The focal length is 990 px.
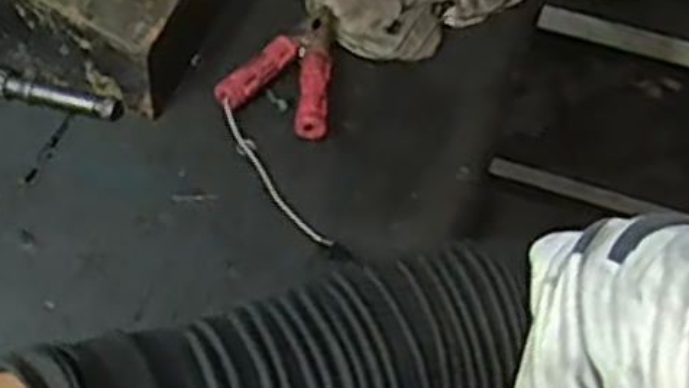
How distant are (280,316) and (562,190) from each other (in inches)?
52.71

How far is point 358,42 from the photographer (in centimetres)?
77.3

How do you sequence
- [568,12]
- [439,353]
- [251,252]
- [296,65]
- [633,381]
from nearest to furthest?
[633,381] → [439,353] → [251,252] → [296,65] → [568,12]

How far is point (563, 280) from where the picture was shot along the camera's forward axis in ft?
1.201

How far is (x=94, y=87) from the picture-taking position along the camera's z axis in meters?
0.708

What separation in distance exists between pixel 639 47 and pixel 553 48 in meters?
0.107

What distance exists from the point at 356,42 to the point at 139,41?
18.4 cm

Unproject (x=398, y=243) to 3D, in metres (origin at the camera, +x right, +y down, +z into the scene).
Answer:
(0.035, 0.034, 0.688)

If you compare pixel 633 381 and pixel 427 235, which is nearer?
pixel 633 381

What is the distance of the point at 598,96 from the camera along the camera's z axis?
143.8 centimetres

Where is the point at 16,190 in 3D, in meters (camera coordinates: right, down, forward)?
(-0.230, -0.002, 0.673)

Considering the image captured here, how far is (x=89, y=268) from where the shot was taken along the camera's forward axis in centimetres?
64.1

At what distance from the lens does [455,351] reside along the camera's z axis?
360 millimetres

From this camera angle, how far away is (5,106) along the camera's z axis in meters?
0.720

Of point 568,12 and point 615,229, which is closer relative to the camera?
point 615,229

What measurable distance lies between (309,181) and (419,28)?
0.537 feet

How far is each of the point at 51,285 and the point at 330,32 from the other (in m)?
0.292

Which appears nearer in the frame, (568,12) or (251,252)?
(251,252)

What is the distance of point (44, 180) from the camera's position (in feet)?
2.228

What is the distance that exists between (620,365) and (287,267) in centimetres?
35.0

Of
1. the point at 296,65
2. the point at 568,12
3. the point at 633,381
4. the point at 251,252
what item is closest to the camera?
the point at 633,381

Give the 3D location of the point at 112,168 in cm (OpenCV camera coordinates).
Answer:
(-16.4, -1.8, 68.7)

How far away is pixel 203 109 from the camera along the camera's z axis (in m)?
0.722
